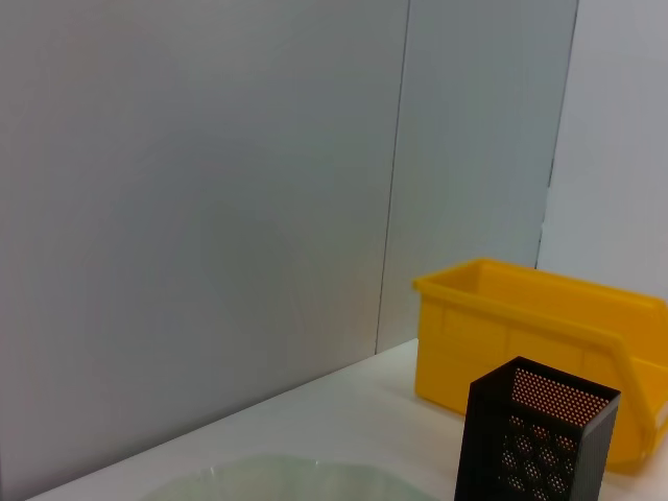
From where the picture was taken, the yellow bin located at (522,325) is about 21 inches away.
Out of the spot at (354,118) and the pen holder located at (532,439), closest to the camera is the pen holder located at (532,439).
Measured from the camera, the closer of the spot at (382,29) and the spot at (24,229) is the spot at (24,229).
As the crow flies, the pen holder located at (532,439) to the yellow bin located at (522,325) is 7 inches.
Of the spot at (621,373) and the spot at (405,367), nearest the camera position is the spot at (621,373).
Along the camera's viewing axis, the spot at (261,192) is 22 inches out.
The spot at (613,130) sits 36 inches from the camera.
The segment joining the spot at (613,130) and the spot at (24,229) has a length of 32 inches.
